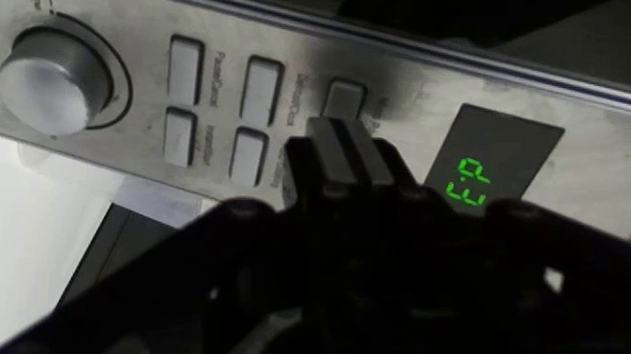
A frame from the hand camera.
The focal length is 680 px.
If this photo were rotated 180 degrees, would the display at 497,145 end up left of centre?
A. no B. yes
B

Suppose the picture is drawn on a screen starting at its top row. Which shows up first, the round knob or the display?
A. the round knob B. the display
A

Tap the round knob on its side nearest the button at 265,70. Does it scoot right or left as the camera sees it?
A. right B. left
B

If this picture were projected onto a screen, which side would the round knob be on for the audience in front: right or left?
A. right B. left
B

Is the display closest to the left or right edge of the photo?
A. left B. right
B

Rotate this image 180 degrees: would the display then appear higher than the button at 265,70?
A. no B. yes
B

